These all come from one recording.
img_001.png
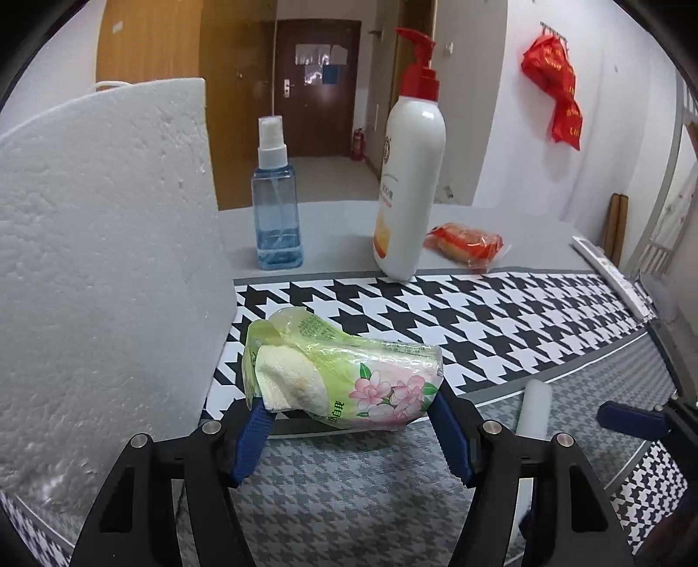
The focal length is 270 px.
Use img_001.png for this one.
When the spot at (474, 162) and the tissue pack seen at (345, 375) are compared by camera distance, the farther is the spot at (474, 162).
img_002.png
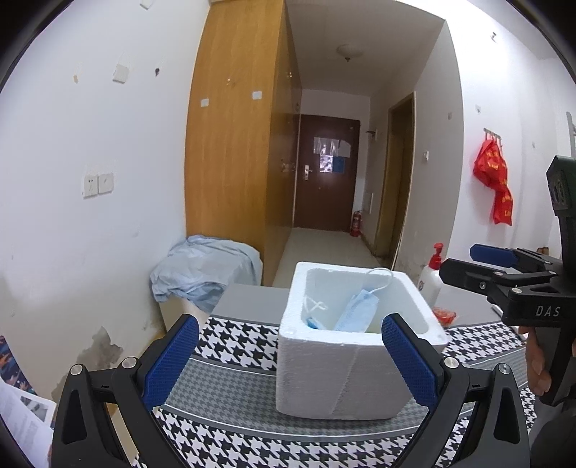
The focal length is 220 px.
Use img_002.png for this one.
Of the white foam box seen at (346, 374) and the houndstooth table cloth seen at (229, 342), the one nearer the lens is the white foam box.
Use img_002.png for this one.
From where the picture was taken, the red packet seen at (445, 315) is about 43 cm away.
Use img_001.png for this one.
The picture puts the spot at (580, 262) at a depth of 30 cm.
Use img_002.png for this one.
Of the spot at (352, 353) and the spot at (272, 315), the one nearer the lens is the spot at (352, 353).
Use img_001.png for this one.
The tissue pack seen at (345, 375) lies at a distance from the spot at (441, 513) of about 9 cm.
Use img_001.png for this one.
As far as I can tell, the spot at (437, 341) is 18 cm from the camera.
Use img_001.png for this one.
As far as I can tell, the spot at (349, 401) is 10 cm from the camera.
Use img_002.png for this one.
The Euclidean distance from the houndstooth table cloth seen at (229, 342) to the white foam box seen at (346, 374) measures 26 cm.
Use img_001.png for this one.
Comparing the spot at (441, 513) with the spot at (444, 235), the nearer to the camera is the spot at (441, 513).
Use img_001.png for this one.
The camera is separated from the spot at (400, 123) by 15 cm.
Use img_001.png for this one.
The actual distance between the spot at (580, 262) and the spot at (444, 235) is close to 26 cm.
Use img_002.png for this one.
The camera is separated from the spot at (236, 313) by 47 cm.
